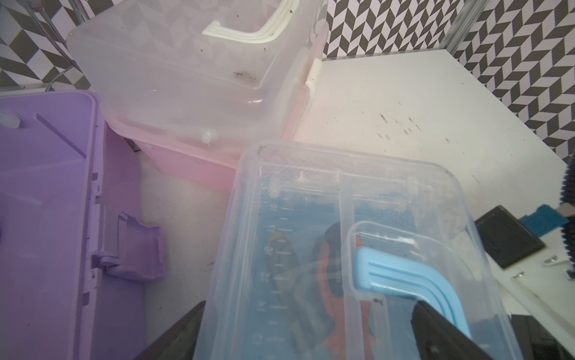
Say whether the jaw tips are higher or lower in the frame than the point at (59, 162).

Lower.

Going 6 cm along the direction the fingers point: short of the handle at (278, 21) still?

Yes.

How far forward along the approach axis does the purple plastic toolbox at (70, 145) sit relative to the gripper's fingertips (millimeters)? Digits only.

150

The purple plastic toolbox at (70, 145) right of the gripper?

No.

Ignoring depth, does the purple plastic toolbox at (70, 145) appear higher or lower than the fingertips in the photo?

Higher.

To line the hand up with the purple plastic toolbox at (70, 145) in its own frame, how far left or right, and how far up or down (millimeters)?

left 246, up 29

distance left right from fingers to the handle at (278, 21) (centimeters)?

left 1.8

